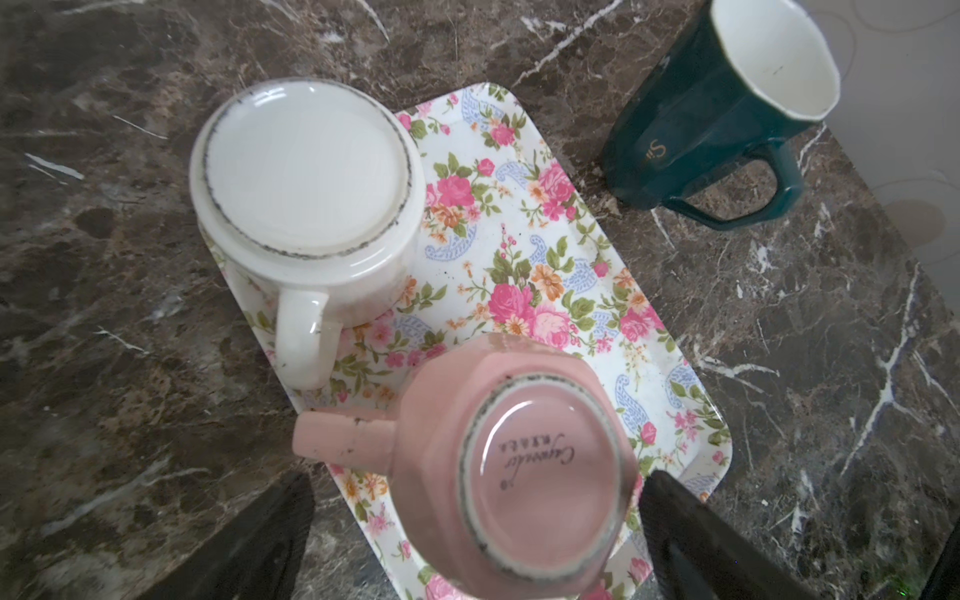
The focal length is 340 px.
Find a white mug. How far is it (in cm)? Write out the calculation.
Pixel: (308, 186)
Edge pixels: (235, 263), (421, 166)
Size in pixels = √((421 - 235)² + (263 - 166)²) = 210 px
Actual size ≈ 7.5 cm
Distance from the camera = focal length × actual size / size in pixels = 340 × 7.5 / 210 = 12.1 cm
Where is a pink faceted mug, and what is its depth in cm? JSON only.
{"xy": [498, 446], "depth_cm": 8.0}
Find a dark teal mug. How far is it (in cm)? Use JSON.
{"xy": [745, 82], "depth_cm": 15.8}
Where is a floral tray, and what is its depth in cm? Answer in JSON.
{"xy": [521, 269], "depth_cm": 22.8}
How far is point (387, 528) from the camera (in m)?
0.171
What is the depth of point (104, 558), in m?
0.146
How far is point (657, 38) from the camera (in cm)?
33.2
